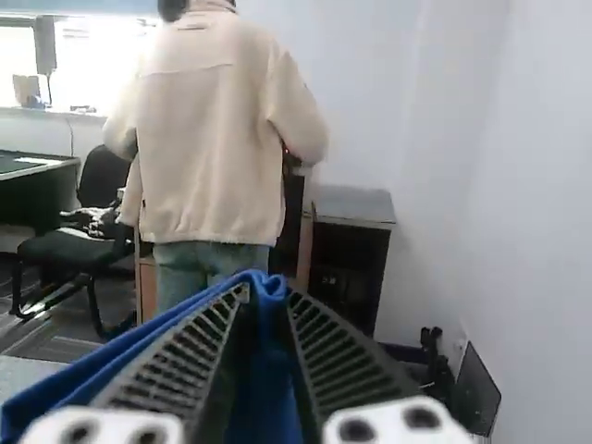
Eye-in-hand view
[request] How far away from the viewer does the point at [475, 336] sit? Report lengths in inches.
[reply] 55.5
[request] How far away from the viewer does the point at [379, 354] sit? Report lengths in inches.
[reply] 3.7
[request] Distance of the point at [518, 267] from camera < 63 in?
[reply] Yes
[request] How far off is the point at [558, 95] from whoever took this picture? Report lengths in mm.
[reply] 1039
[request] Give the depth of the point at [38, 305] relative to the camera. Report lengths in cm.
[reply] 205.7
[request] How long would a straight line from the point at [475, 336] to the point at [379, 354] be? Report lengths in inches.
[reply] 58.7
